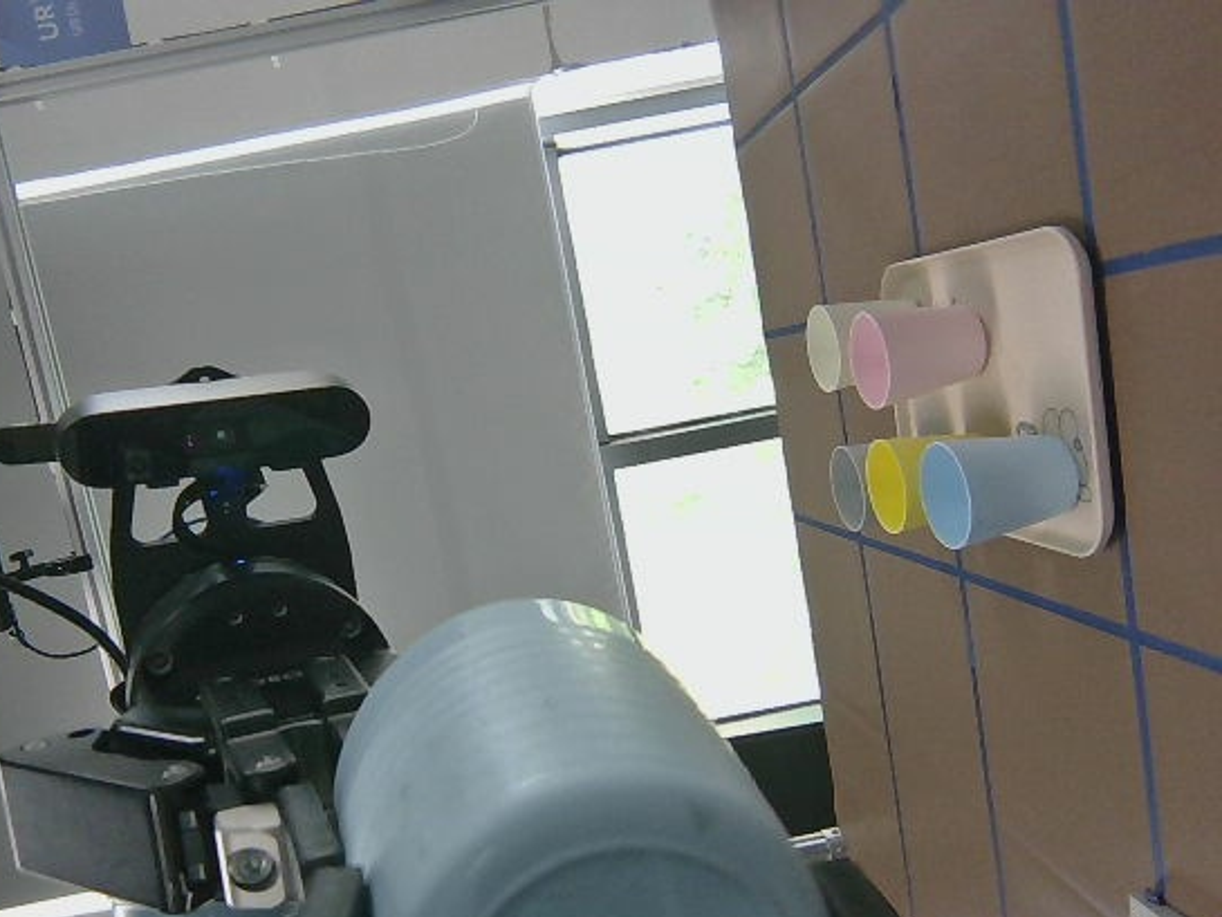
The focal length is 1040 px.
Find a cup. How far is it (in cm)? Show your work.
Location: (989, 487)
Endpoints: (988, 437), (1012, 531)
Span in pixels = √((1012 - 988)² + (531 - 437)²) = 97 px
Real span ≈ 6.6 cm
Depth = focal length × real span / span in pixels = 1040 × 6.6 / 97 = 70.8 cm
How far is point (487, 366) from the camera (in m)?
2.31
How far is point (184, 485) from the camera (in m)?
0.32
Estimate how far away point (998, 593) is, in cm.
86.6
